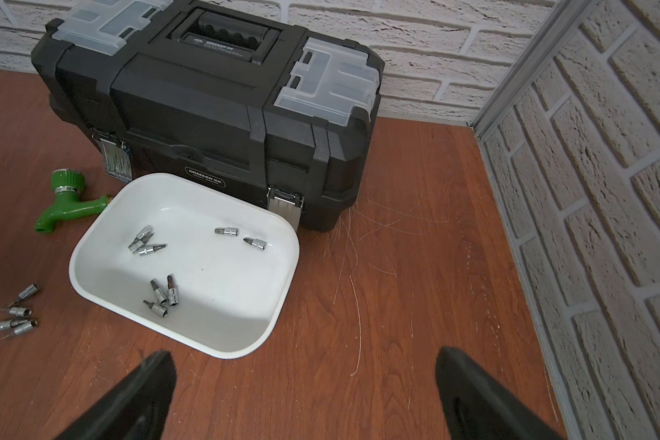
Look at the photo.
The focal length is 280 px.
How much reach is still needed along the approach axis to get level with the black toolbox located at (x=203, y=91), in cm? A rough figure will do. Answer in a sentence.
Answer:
Projected onto the approach axis, the distance from the fingertips to the black toolbox located at (x=203, y=91) comes to 25 cm.
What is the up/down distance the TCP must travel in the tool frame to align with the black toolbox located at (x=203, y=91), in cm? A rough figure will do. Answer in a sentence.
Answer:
Relative to where the jaws point in the wrist view, the black toolbox located at (x=203, y=91) is 6 cm up.
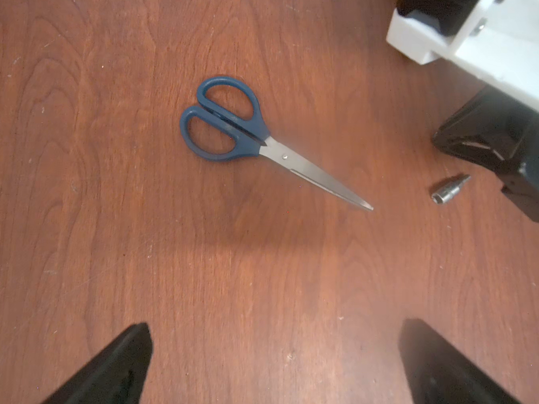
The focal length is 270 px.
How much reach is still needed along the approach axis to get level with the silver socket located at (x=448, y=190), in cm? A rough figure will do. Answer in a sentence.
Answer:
Projected onto the approach axis, the distance from the fingertips to the silver socket located at (x=448, y=190) comes to 12 cm.
